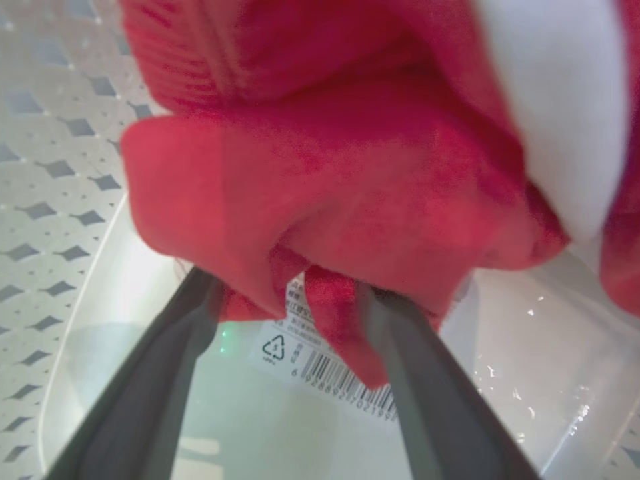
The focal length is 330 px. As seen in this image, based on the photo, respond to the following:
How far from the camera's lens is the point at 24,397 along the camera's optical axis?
112mm

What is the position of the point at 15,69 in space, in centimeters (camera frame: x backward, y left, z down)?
(-6.6, 6.9, -3.9)

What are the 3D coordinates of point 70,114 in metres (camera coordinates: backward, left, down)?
(-0.084, 0.070, -0.035)

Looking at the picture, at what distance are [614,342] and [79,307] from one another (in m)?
0.20

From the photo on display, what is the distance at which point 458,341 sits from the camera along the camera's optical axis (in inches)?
4.85

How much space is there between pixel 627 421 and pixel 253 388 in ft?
0.42

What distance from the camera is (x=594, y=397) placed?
0.12 meters

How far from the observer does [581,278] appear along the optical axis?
11.5cm

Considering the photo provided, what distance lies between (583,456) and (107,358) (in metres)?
0.18

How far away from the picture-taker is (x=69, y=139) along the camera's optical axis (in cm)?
8.8

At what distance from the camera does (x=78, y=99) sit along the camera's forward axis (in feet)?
0.28

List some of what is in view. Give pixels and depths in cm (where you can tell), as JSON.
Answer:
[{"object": "clothing", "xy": [341, 187]}, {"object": "barcode label", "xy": [327, 373], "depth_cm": 12.9}]

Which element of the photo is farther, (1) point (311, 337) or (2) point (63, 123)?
(1) point (311, 337)

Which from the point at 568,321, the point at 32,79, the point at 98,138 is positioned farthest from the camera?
the point at 568,321

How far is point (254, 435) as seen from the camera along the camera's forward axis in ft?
0.43

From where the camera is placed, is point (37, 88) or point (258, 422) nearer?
point (37, 88)

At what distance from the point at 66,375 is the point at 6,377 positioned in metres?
0.02

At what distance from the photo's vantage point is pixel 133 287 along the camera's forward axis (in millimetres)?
125
